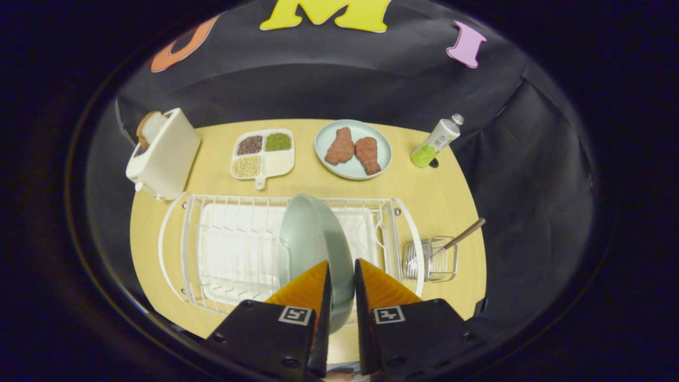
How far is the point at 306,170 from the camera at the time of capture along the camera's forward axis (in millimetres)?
405

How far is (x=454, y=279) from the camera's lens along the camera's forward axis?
331 millimetres

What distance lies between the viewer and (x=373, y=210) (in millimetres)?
376

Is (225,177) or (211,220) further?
(225,177)

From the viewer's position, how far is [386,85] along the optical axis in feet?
1.46

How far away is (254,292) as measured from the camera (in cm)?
24.2

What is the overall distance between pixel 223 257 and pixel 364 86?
0.67 m

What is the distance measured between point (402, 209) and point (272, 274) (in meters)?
0.28

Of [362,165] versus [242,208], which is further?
[362,165]

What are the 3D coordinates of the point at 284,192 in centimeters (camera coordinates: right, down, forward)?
(-13.5, -0.9, 36.6)

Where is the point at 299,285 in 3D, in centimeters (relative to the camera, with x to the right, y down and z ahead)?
(-3.0, 7.0, 9.9)

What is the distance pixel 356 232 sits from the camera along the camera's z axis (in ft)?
1.14

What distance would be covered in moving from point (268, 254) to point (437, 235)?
396mm

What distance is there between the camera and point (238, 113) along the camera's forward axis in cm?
45.0

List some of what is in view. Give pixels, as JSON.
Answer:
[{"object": "wire basket", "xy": [431, 260]}, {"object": "plate", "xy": [310, 239]}, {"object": "white dish rack", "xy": [196, 249]}]

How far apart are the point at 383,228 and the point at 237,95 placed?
63.3 cm

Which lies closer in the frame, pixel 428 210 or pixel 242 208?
pixel 242 208

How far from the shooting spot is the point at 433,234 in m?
0.38
